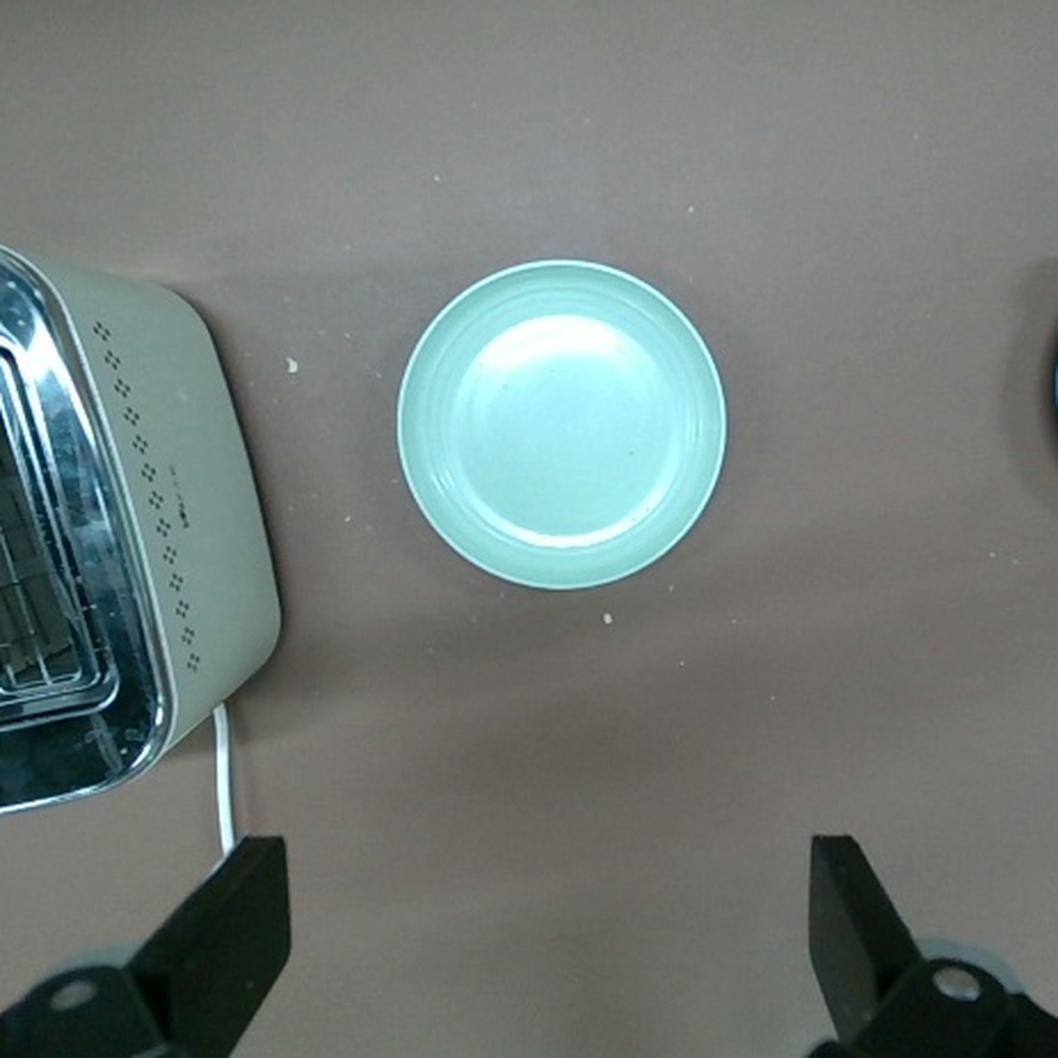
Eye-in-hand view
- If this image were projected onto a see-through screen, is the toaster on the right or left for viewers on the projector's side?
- left
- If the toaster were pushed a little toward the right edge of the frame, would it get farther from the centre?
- no
